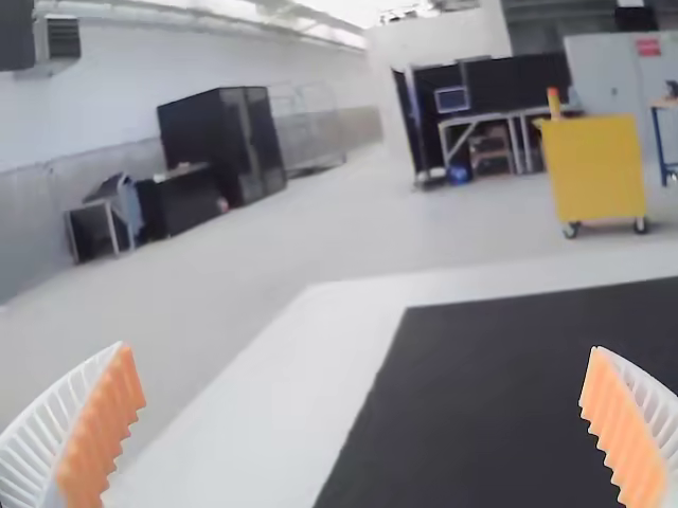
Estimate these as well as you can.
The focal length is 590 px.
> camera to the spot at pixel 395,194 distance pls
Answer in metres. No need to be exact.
It's about 6.11 metres away.
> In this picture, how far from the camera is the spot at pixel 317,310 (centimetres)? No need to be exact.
About 102 centimetres from the camera.
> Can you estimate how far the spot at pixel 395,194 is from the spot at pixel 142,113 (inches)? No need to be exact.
Around 114 inches.
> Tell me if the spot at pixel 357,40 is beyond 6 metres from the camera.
Yes
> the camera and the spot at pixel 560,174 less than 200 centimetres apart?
No
